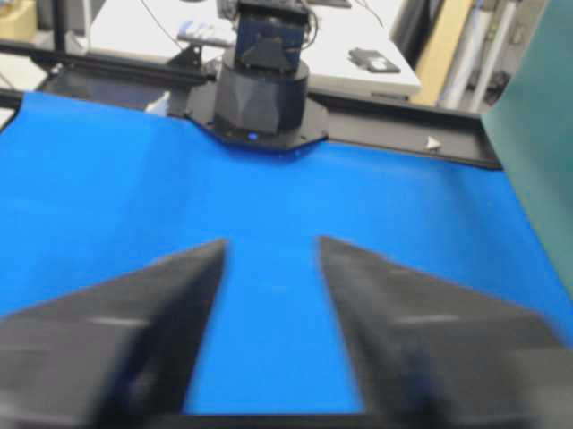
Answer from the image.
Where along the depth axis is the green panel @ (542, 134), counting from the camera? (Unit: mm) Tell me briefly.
The camera is 763 millimeters from the green panel @ (542, 134).
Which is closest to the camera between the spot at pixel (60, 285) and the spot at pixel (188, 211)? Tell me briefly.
Should be the spot at pixel (60, 285).
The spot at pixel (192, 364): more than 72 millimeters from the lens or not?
yes
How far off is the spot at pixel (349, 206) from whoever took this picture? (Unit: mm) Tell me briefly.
Estimated at 698 millimeters.
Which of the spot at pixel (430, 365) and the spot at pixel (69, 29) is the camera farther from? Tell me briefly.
That would be the spot at pixel (69, 29).
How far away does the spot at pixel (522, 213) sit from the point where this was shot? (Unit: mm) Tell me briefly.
Maybe 755 millimeters.
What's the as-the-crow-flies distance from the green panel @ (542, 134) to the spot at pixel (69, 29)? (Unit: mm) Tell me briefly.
About 755 millimeters, straight-line.
